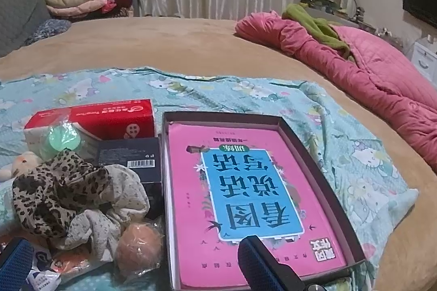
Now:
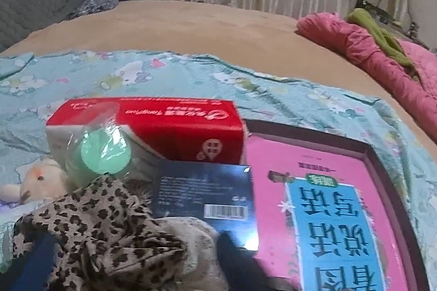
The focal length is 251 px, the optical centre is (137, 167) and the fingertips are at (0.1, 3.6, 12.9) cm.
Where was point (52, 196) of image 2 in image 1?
[34, 166]
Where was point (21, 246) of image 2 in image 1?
[18, 193]
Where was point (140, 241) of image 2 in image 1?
[83, 170]
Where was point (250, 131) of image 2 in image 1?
[170, 120]
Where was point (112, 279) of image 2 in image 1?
[70, 196]
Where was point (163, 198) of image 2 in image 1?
[101, 161]
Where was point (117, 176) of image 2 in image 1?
[72, 150]
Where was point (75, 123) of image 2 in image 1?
[43, 125]
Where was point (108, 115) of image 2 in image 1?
[64, 116]
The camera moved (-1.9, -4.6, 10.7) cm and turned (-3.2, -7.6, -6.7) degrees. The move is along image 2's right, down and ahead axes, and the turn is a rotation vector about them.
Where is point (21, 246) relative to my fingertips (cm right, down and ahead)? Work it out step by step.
In image 1: (18, 193)
Lens distortion: too large to triangulate
Depth by eye ≈ 13.1 cm
Right of the camera ≈ -6.8 cm
Down from the camera ≈ 4.7 cm
From the fingertips = (right, down, depth) − fingertips = (-6.8, 4.7, 13.1) − (0.1, 3.6, 12.9) = (-6.9, 1.1, 0.2) cm
If I closed now, would that point be between the fingertips? no
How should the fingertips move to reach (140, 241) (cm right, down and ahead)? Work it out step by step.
In image 1: (83, 170)
Lens distortion: small
Corrected for the turn = (83, 170) rotated by (3.2, 7.6, 6.7) degrees = (118, 152)
Shift in y = 152 − 241 = -89 px
Pixels from centre = 152 − 167 = -15 px
Depth = (focal length × move down − pixels from centre × move ahead) / shift = (251 × (-4.6) − (-15) × 10.7) / (-89) = (-1154.6 − (-160.5)) / (-89) = -994.1 / (-89) = 11.2 cm
Right of the camera = (x − centre x) × depth / focal length = (140 − 137) × 11.2 / 251 = 0.1 cm
Down from the camera = (y − centre y) × depth / focal length = (241 − 167) × 11.2 / 251 = 3.3 cm
From the fingertips = (right, down, depth) − fingertips = (0.1, 3.3, 11.2) − (0.1, 3.6, 12.9) = (0.0, -0.3, -1.7) cm
If I closed now, would that point be between the fingertips? yes
